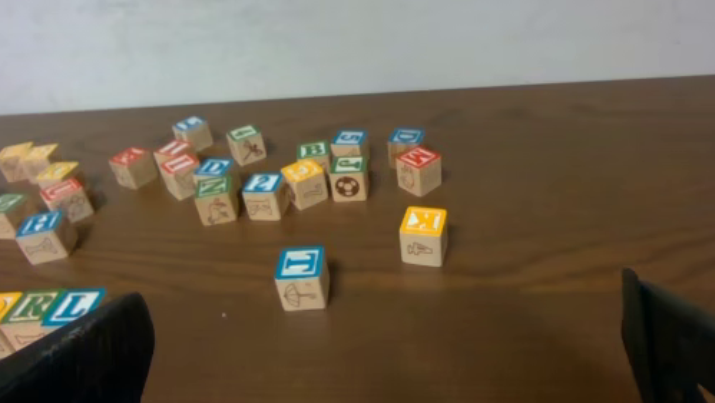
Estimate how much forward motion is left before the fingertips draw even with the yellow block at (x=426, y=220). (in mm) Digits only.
217
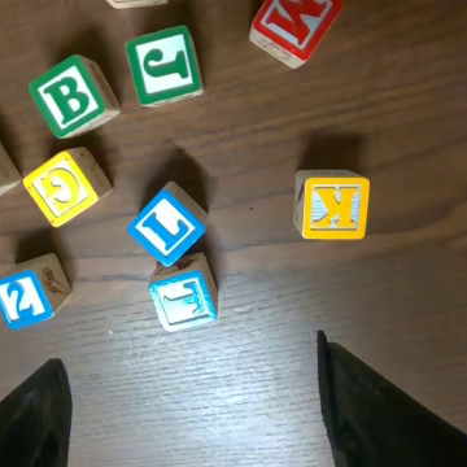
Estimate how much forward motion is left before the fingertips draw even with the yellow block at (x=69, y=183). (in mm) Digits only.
131
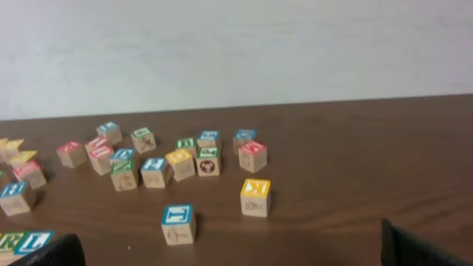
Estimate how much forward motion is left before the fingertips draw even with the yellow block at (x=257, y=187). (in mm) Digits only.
217
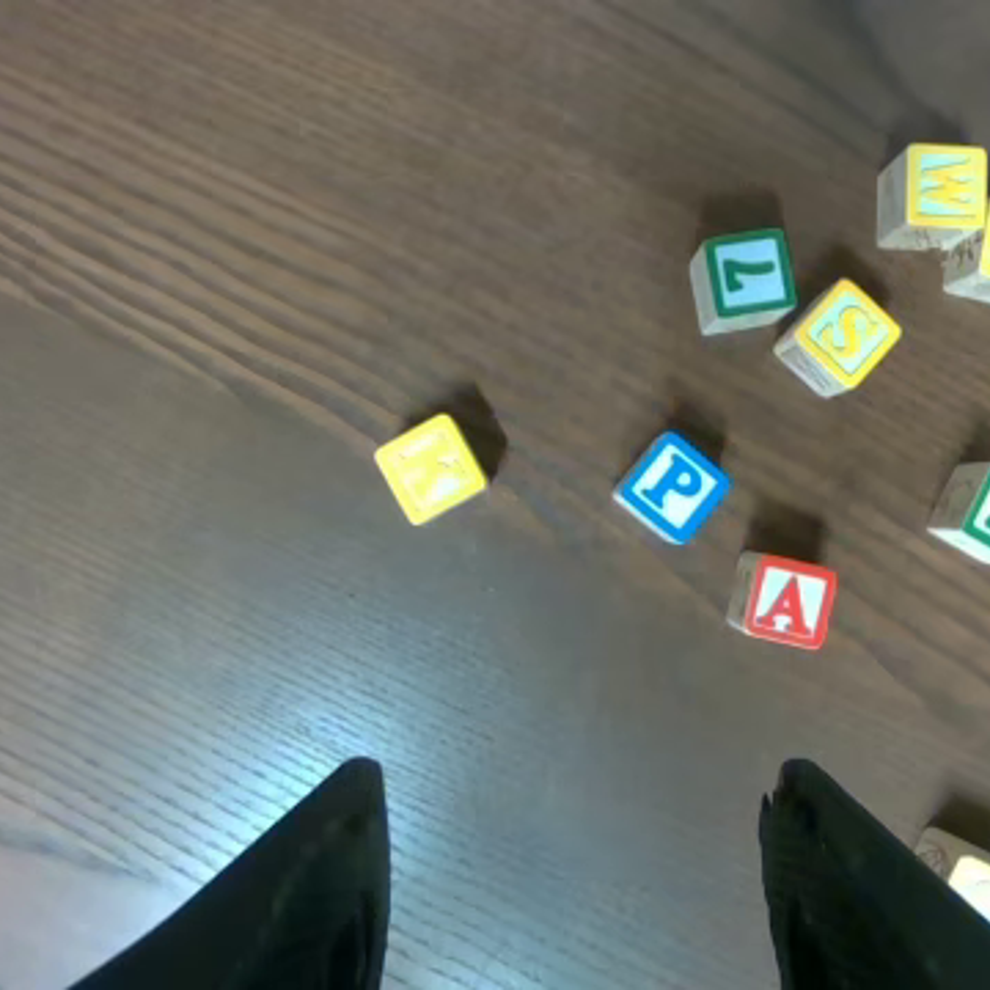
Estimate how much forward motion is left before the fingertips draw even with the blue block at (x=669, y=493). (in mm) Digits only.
217
